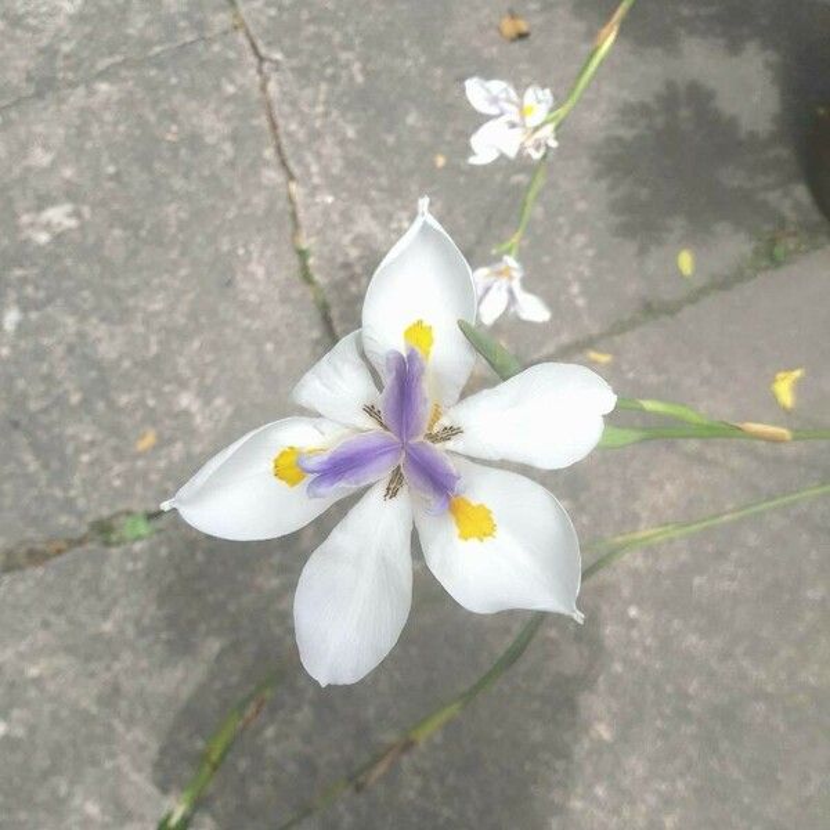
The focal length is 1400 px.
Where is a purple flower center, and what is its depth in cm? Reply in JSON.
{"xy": [390, 444], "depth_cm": 24.3}
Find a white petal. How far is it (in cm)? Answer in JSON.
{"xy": [423, 299], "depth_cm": 23.9}
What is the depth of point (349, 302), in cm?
35.7
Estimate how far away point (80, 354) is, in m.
0.355
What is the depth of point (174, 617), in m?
0.338
